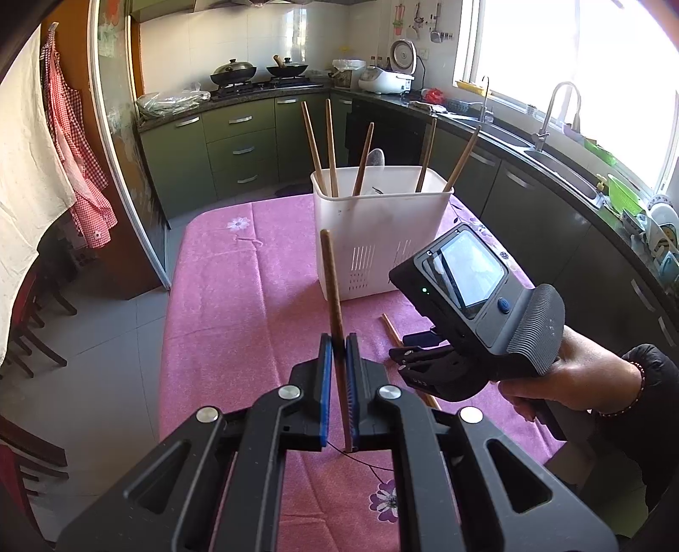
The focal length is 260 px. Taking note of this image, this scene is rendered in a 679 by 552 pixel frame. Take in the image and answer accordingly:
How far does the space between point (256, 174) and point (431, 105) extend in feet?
4.055

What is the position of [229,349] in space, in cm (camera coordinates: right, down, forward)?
(-12.7, 8.5, 28.5)

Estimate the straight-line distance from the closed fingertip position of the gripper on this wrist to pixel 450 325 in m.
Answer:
0.075

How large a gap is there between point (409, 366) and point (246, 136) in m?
1.703

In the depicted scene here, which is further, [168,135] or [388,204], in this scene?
[168,135]

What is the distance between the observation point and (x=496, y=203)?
0.841m

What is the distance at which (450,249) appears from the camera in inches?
6.83

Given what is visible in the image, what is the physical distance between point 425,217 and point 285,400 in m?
0.238

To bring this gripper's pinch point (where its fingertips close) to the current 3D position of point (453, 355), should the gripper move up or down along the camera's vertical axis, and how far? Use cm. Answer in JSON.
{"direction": "down", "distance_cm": 2.1}

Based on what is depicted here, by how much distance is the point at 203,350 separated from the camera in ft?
0.918

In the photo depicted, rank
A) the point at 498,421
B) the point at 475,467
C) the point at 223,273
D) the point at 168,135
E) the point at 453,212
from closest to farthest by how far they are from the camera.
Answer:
the point at 475,467 < the point at 498,421 < the point at 223,273 < the point at 453,212 < the point at 168,135

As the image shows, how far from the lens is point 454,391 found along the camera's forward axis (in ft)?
0.500

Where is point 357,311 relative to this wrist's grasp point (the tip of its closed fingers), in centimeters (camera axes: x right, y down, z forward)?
(2.7, 0.8, 20.1)

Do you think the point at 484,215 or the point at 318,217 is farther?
the point at 484,215

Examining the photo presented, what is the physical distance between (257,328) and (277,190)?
1760 mm

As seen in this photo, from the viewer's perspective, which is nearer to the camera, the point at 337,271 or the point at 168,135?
the point at 337,271

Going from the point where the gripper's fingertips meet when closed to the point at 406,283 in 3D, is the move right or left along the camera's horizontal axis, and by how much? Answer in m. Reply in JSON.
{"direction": "right", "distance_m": 0.046}

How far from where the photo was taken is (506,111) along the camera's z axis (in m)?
1.009

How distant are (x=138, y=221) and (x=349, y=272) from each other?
1115 mm

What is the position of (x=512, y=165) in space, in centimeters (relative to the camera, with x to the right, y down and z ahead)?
(62.2, -39.8, 70.8)

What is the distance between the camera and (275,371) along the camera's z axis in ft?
0.891

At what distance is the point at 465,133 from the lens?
82.5 centimetres

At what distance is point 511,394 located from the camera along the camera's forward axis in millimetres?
131

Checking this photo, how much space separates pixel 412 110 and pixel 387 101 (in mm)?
182

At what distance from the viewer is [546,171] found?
2.061 feet

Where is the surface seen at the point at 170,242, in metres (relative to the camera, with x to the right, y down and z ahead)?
(-1.120, -0.243, 1.495)

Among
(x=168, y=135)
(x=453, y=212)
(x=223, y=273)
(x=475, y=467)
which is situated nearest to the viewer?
(x=475, y=467)
